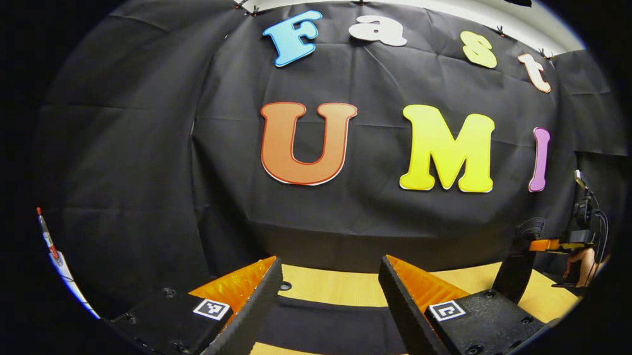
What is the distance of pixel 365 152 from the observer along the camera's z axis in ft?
1.938

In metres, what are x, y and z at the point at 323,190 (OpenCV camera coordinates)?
(0.023, 0.044, 0.612)

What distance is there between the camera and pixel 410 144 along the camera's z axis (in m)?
0.567

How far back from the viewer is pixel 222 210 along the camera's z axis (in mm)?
673

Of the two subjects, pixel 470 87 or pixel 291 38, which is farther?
pixel 291 38

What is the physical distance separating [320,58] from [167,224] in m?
0.850

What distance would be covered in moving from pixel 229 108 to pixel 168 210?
451mm

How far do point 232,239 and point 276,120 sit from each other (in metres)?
0.518

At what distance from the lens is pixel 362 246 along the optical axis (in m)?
0.604

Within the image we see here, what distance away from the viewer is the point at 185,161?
60.9cm

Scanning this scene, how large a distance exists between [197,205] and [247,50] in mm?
714

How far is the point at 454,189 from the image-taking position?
1.780 ft

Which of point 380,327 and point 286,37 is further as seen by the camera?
point 286,37

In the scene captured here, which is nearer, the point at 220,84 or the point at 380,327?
the point at 380,327

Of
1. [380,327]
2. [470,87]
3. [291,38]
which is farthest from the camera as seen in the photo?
[291,38]

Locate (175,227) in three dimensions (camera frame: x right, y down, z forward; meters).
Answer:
(-0.501, 0.196, 0.566)

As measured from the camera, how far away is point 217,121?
2.060 feet

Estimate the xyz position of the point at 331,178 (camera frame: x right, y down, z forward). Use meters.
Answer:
(0.045, 0.004, 0.609)

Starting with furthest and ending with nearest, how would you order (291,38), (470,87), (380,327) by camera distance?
(291,38)
(470,87)
(380,327)

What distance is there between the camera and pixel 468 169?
52.7 cm

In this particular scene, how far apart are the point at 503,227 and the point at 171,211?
1.242 m

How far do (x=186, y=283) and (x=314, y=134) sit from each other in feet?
2.626

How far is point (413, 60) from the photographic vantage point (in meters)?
0.548
